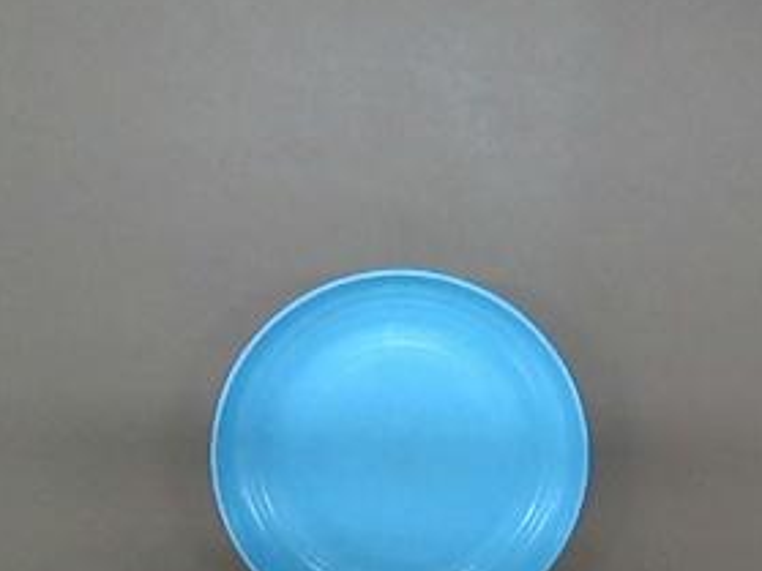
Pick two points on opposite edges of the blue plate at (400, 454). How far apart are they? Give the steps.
Actual size ~ 19.8 cm
Opposite edges: (211, 456), (588, 456)
Size in the image = 588 - 211 = 377 px
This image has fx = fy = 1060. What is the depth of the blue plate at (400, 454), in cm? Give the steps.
Depth = focal length * actual size / size in the image = 1060 * 19.8 / 377 = 55.7 cm
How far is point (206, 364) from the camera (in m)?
0.57
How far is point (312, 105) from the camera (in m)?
0.56
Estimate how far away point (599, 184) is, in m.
0.57
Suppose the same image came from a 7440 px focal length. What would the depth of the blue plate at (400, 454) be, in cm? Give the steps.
Depth = focal length * actual size / size in the image = 7440 * 19.8 / 377 = 390.7 cm
